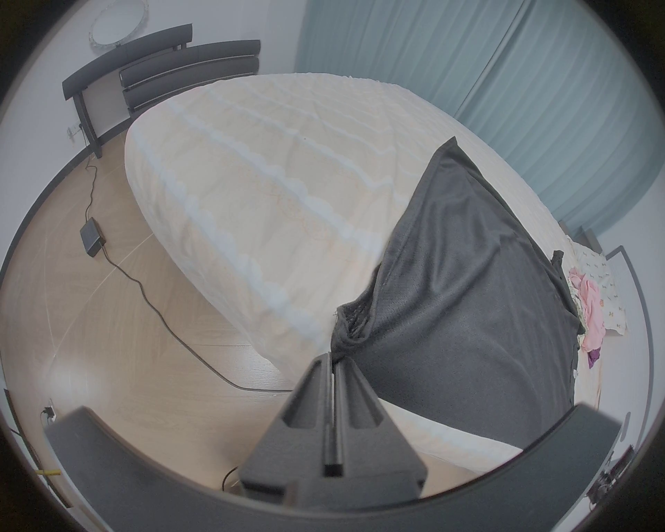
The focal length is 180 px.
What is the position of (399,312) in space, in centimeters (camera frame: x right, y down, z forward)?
(4.8, 3.3, 12.0)

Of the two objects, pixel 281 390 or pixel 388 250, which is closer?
pixel 388 250

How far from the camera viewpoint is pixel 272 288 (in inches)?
4.66

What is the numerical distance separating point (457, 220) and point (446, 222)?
0.022 metres

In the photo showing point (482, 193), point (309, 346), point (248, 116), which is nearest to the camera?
point (309, 346)

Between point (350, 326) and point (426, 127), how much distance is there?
55.2cm

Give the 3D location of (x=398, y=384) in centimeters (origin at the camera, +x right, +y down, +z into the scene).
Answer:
(4.7, 8.3, 10.8)

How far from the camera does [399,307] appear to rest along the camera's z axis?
0.121 metres

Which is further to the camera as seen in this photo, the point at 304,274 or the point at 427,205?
the point at 427,205

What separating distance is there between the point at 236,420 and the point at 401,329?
534 millimetres

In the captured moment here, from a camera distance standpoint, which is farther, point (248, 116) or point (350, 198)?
point (248, 116)

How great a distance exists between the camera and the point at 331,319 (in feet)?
0.376

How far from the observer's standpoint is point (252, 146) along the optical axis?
16.5 cm

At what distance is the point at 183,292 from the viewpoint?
459 mm

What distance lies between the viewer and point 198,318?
0.442 meters

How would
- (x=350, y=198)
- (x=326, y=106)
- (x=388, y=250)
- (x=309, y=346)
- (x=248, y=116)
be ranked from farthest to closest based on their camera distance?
(x=326, y=106), (x=248, y=116), (x=350, y=198), (x=388, y=250), (x=309, y=346)

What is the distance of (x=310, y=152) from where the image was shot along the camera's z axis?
0.181 m

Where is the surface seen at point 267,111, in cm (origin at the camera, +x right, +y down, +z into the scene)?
(-9.7, -23.5, 21.4)

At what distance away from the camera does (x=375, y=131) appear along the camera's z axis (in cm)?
25.8

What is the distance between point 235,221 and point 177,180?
0.304 ft

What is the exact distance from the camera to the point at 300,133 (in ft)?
0.648

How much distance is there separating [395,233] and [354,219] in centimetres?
3.6

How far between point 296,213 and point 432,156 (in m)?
0.261
